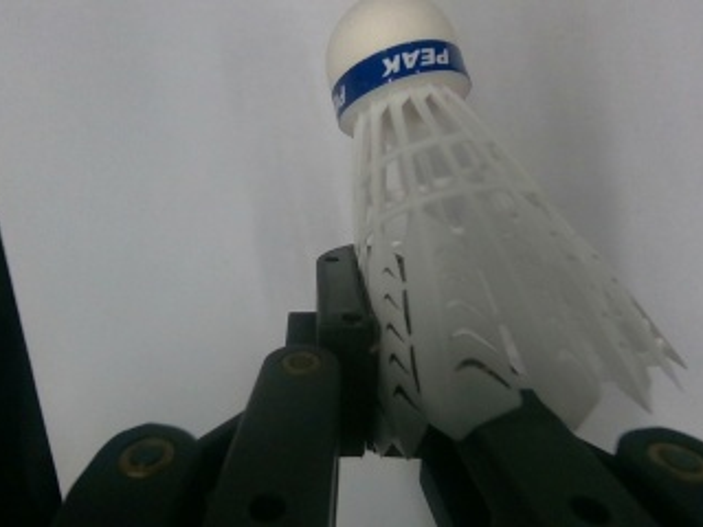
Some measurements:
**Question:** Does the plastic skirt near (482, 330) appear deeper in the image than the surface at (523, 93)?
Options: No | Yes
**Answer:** No

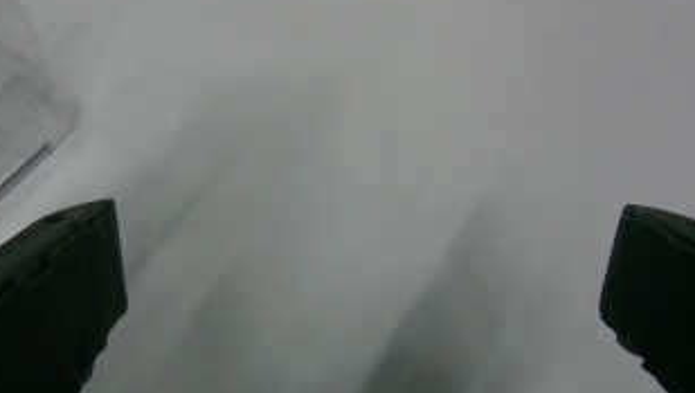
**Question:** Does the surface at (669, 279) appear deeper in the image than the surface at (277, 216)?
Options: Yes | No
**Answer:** No

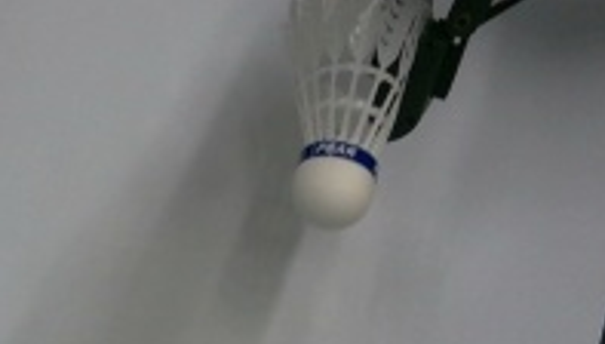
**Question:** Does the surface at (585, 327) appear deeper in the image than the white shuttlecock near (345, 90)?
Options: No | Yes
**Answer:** Yes

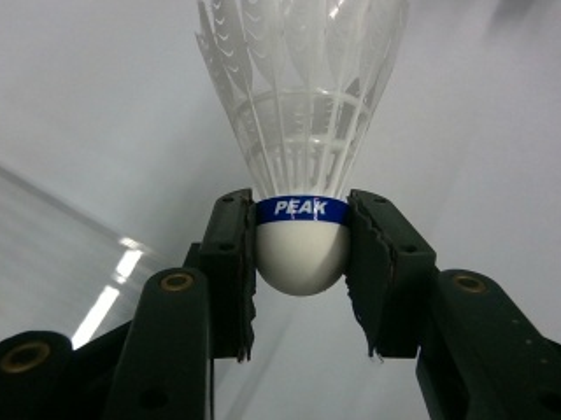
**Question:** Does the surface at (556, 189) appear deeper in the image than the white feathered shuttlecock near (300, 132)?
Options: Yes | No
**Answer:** Yes

